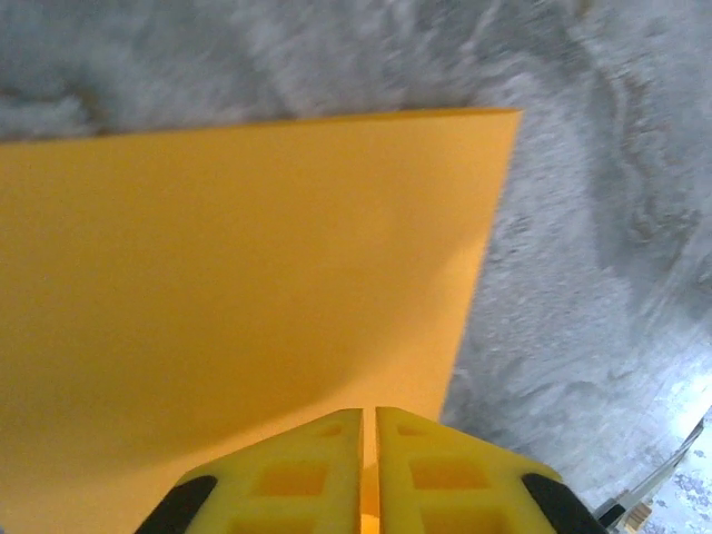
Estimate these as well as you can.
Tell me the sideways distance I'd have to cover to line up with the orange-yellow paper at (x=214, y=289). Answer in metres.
0.024 m to the left

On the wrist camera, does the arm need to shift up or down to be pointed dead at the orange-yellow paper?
up

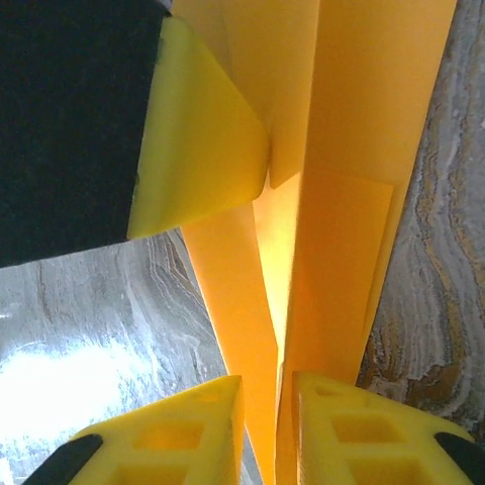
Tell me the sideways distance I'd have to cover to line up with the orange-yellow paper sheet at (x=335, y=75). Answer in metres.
0.016 m to the right

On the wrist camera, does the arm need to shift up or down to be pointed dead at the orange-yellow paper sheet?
up

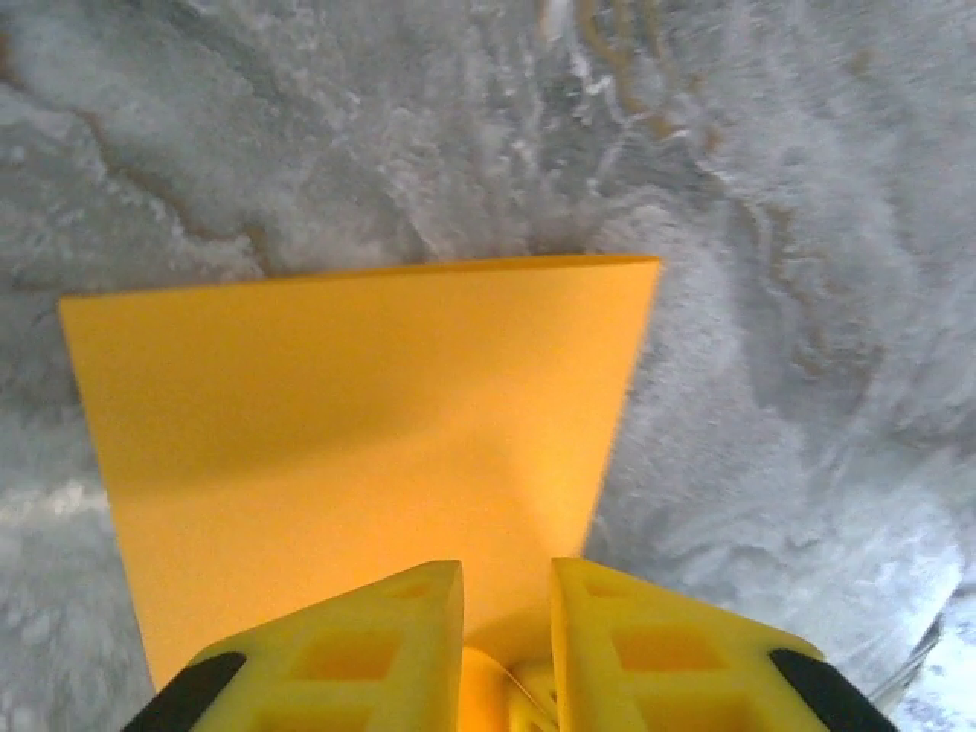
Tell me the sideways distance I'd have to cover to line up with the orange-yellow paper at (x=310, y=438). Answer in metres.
0.032 m to the left

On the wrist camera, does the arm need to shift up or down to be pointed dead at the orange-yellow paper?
up

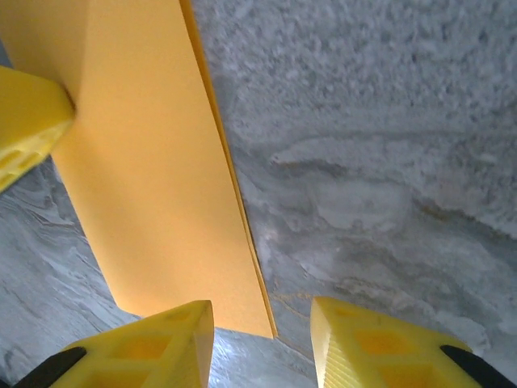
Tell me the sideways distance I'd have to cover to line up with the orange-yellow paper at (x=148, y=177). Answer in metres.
0.044 m to the left

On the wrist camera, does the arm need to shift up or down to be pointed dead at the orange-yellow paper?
up

